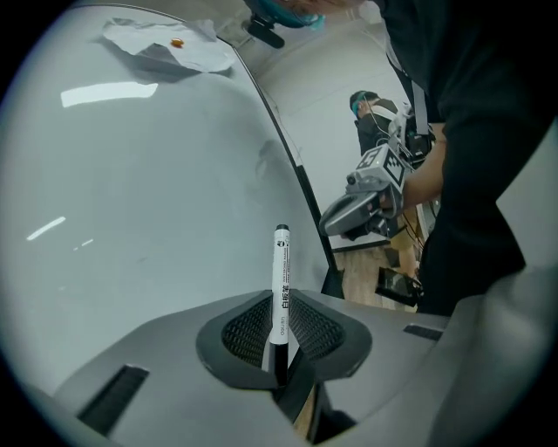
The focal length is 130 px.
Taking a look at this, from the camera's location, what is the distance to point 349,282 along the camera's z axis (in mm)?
1256

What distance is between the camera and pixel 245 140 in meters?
0.20

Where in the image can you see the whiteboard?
(130, 193)

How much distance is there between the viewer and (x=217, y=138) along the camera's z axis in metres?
0.15

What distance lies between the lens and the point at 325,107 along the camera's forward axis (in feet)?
4.13

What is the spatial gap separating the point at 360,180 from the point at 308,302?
23.5 centimetres

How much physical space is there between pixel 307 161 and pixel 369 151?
1552mm

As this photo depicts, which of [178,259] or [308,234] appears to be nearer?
[178,259]

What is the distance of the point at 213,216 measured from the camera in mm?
128

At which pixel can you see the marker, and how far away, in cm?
(280, 280), 10.8 cm

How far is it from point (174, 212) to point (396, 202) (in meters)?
0.30

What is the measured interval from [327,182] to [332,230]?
157.3 centimetres

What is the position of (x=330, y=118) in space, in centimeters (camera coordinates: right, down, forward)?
(61.6, -130.8, 128.7)

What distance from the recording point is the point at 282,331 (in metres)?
0.10

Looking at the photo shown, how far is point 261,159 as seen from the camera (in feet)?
0.74

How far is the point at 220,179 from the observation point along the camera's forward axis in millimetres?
143

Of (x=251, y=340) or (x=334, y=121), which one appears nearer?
(x=251, y=340)

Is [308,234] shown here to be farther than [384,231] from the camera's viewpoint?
Yes

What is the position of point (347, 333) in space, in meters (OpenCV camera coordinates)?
(0.033, 0.053, 0.049)
